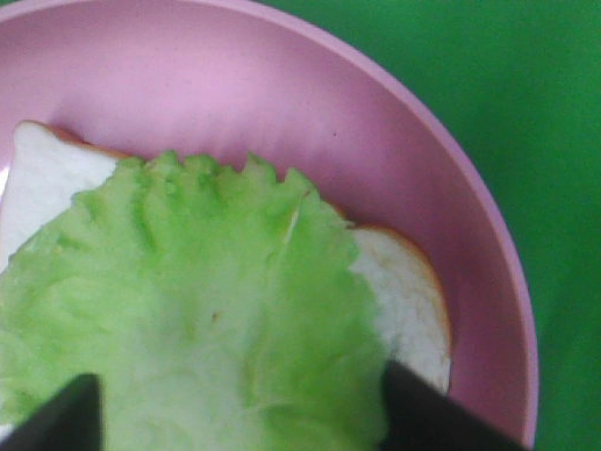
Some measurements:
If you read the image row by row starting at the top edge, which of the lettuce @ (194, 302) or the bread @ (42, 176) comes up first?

The bread.

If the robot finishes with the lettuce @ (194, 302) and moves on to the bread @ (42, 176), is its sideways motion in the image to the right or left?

Left.

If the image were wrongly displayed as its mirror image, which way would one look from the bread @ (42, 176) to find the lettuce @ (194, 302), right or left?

Left.

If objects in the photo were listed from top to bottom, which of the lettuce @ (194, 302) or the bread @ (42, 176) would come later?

The lettuce.

